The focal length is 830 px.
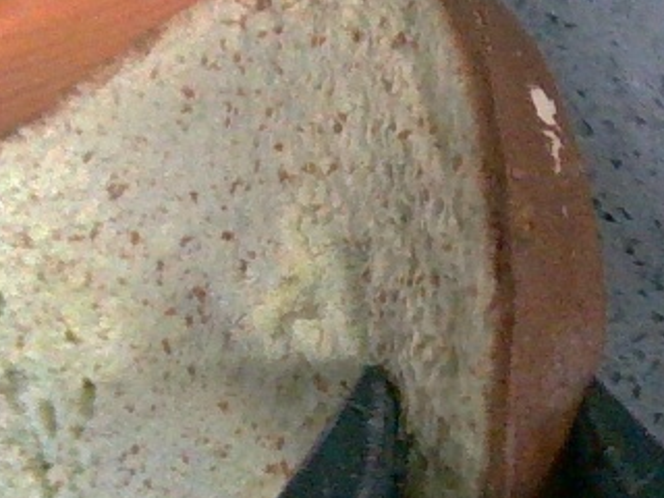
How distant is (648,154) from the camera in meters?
0.13

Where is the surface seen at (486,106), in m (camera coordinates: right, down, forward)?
(0.016, -0.015, 0.083)

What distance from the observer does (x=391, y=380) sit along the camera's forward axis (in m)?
0.09

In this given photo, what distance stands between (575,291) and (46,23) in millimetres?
162

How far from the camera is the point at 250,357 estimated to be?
12.0 centimetres

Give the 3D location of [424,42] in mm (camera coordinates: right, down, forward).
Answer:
(10, -23, 91)

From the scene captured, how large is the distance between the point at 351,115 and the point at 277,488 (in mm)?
52

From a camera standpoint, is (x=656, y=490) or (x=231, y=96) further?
(x=231, y=96)

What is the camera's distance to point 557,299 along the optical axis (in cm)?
8.4

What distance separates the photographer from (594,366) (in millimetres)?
89

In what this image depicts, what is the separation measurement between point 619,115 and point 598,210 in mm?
16

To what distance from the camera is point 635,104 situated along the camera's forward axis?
128 millimetres

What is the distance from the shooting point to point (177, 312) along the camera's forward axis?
0.13 metres

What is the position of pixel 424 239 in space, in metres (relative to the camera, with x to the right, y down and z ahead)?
(0.010, -0.001, 0.090)

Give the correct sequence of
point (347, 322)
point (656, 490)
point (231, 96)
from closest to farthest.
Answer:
point (656, 490) < point (347, 322) < point (231, 96)

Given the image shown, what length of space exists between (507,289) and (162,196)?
73mm

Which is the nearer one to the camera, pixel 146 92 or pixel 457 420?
pixel 457 420

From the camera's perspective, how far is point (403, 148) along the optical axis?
9.4 centimetres

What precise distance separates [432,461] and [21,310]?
3.98 inches

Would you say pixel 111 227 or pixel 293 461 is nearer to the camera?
pixel 293 461

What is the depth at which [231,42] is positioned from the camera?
0.13m

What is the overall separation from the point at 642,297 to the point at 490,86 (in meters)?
0.06

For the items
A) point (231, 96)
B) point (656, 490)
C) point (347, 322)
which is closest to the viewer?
point (656, 490)
